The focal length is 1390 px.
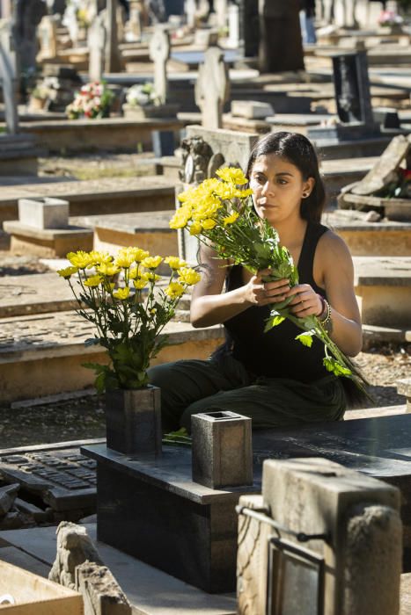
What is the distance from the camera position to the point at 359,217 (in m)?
10.5

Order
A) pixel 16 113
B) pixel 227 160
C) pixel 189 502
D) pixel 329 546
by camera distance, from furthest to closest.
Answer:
pixel 16 113 → pixel 227 160 → pixel 189 502 → pixel 329 546

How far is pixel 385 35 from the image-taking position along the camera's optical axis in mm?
39969

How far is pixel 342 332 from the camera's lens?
4633 millimetres

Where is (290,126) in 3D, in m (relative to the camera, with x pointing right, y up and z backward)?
(1.14, 2.42, -18.50)

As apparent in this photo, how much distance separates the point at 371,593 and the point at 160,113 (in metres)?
19.1

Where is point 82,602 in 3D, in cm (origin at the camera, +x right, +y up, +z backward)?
(-30, -72, -338)

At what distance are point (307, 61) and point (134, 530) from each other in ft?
93.4

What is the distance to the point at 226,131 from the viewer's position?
31.6ft

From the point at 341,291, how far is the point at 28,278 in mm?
5176

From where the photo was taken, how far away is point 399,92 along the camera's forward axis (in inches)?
961

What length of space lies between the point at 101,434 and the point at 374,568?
13.5 feet

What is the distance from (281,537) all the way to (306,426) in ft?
5.30

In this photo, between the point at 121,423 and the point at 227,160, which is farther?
the point at 227,160

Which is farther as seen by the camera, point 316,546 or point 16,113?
point 16,113

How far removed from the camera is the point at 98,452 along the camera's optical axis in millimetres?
4516

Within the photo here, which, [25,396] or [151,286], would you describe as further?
[25,396]

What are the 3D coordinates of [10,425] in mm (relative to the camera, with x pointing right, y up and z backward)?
(-1000, -606, -7094)

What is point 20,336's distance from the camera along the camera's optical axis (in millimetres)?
7844

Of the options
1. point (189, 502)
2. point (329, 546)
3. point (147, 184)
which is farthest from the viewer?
point (147, 184)

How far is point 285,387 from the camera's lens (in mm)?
4809

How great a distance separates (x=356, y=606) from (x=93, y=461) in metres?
2.84

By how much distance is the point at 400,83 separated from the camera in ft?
84.4
